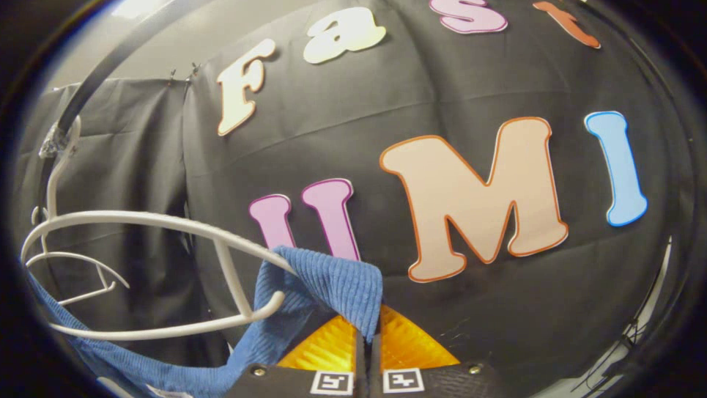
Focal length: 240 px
the spot at [493, 165] depth estimate (meters):
0.38
deeper object, the spot at [470, 49] vs the spot at [179, 291]:
spot at [179, 291]
camera depth of the spot at [502, 91] (meters):
0.37
closer to viewer the spot at [365, 105] vs the spot at [379, 337]:
spot at [379, 337]
direct distance the spot at [470, 49]–the spot at [379, 337] (meters):
0.62
